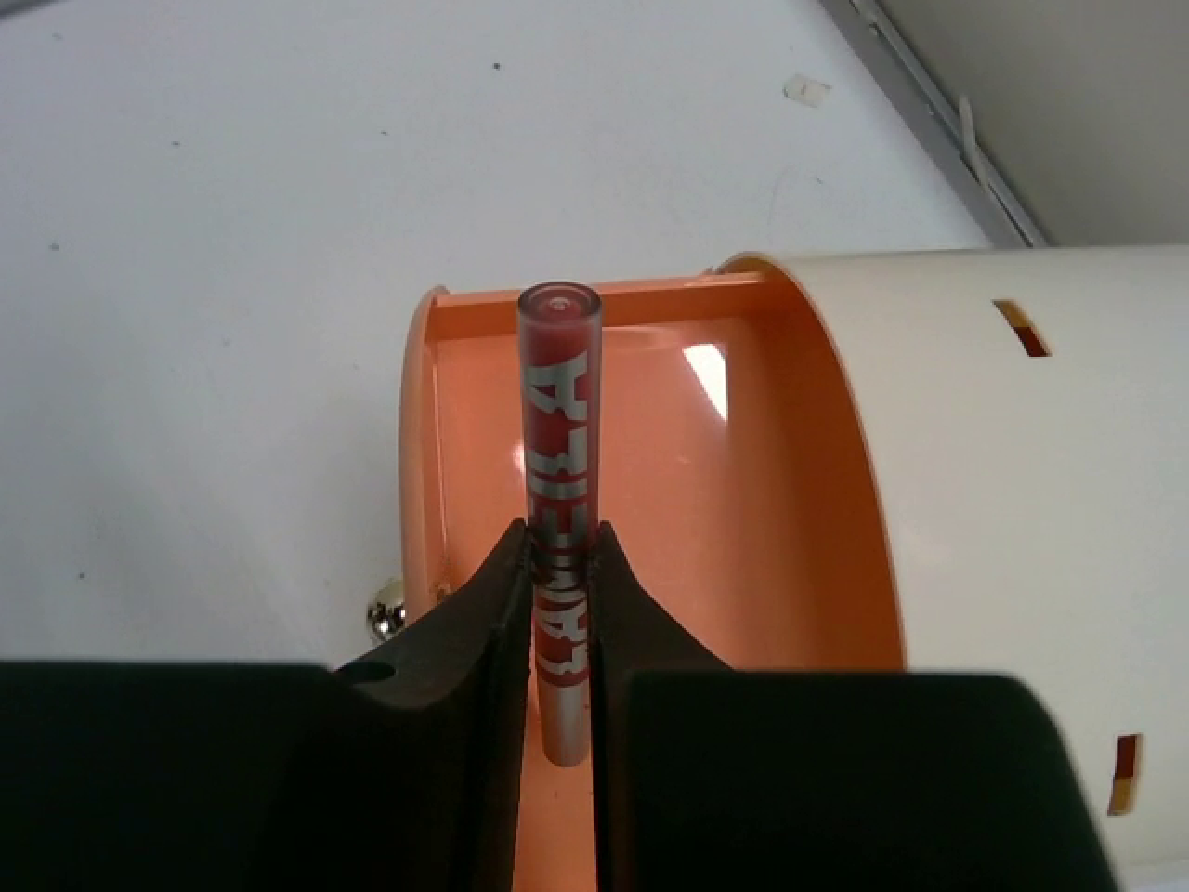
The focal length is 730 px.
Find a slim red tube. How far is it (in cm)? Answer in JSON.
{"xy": [560, 314], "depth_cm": 10.9}
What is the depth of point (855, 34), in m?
0.513
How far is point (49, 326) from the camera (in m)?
0.408
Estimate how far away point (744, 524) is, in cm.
24.1
